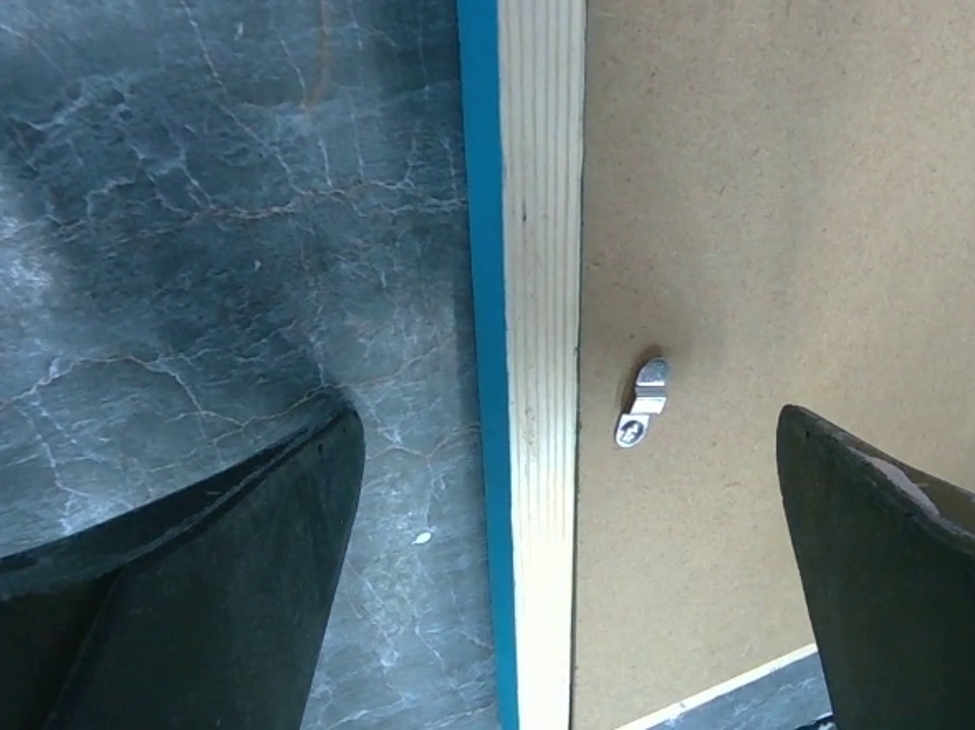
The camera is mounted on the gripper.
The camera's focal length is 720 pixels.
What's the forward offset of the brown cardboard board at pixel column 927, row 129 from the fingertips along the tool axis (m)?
0.051

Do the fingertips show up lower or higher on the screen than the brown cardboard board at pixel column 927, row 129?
lower

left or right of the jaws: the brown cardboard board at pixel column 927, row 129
right

